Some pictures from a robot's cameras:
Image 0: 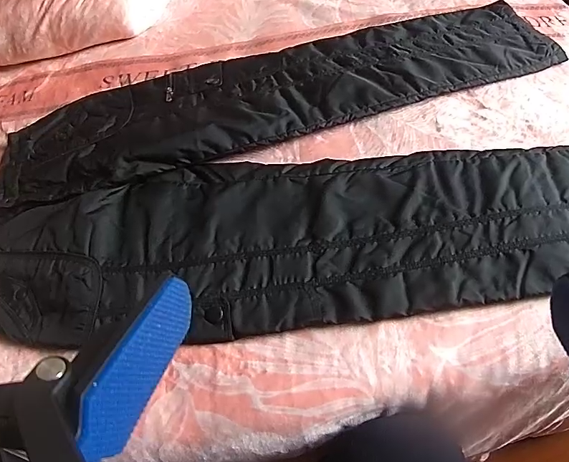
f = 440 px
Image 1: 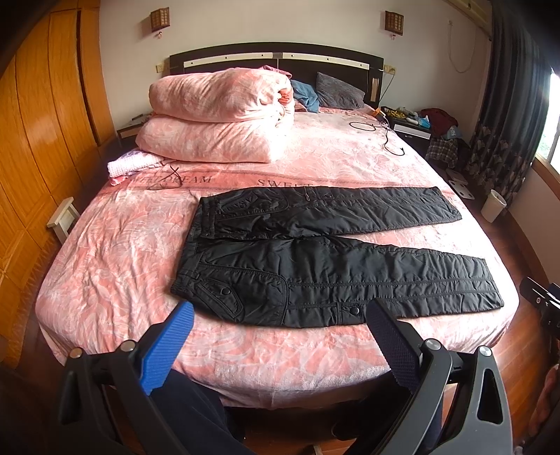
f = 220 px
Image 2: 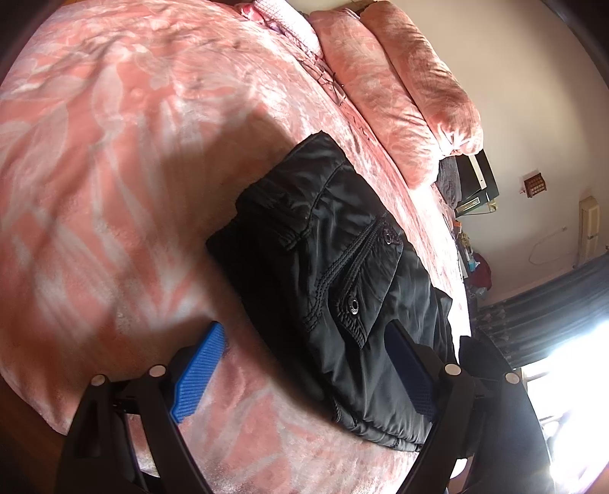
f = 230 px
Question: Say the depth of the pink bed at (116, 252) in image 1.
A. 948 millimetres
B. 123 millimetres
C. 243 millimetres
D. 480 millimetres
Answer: D. 480 millimetres

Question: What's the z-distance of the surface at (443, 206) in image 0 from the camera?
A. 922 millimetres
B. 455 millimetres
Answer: B. 455 millimetres

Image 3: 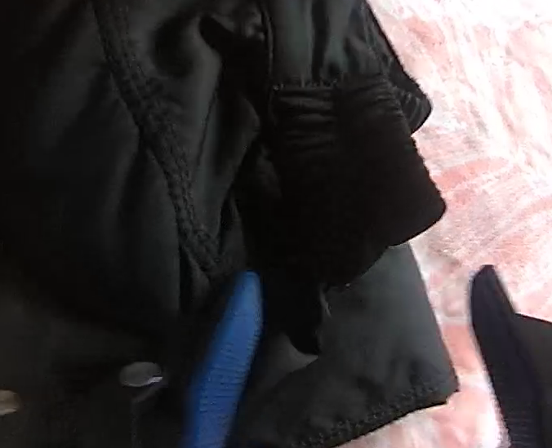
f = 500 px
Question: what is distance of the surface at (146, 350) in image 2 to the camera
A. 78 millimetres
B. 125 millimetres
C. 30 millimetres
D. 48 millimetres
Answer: A. 78 millimetres

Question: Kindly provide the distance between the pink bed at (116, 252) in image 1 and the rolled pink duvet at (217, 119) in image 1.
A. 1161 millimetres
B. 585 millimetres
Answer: B. 585 millimetres

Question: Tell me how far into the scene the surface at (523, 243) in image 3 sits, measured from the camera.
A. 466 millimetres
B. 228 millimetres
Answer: B. 228 millimetres

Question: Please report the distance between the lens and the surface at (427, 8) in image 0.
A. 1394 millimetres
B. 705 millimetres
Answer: B. 705 millimetres

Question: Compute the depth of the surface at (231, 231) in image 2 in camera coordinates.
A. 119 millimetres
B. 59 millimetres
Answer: A. 119 millimetres

